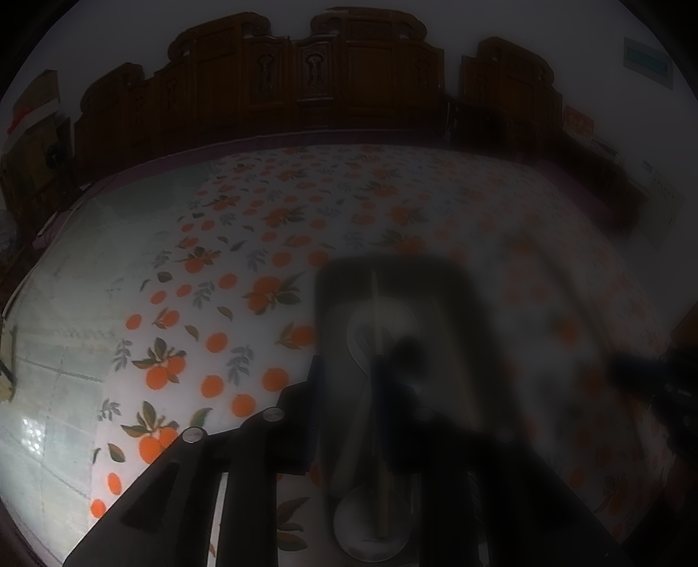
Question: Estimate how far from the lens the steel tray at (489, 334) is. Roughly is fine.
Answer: 0.17 m

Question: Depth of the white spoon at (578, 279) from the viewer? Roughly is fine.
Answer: 0.26 m

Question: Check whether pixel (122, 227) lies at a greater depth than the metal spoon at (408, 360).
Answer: yep

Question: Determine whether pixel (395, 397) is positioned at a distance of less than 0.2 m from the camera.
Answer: yep

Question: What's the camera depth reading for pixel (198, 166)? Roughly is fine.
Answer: 0.49 m

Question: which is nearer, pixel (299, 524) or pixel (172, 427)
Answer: pixel (299, 524)

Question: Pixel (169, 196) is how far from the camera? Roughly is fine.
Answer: 0.41 m

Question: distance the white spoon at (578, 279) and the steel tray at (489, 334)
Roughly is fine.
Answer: 0.24 m

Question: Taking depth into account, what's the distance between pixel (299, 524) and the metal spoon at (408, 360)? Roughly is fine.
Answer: 0.14 m

